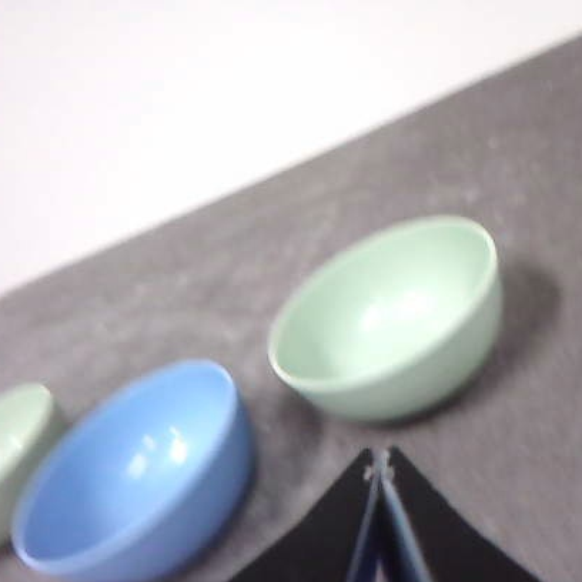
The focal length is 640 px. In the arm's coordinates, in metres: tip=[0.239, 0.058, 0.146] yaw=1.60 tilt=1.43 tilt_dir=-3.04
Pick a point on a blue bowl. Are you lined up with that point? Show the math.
Blue bowl: at (137, 468)
Spot straight below the gripper: below the picture
Offset right in the picture ≈ -0.213 m
Offset up in the picture ≈ 0.203 m
Picture right, in the arm's axes = (cos(yaw), sin(yaw)) = (cos(1.60), sin(1.60)) = (-0.029, 1.000)
Picture up, in the arm's axes = (-sin(yaw), cos(yaw)) = (-1.000, -0.029)
Move = offset right × picture right + offset up × picture up = -0.213 × (-0.029, 1.000) + 0.203 × (-1.000, -0.029) = (-0.197, -0.219) m
Target = tip + move = (0.239, 0.058) + (-0.197, -0.219) = (0.042, -0.161) m
Length of the move = √((-0.197)² + (-0.219)²) = 0.295 m
Lined up (within 0.02 m)? 0.295 ≥ 0.02, so no
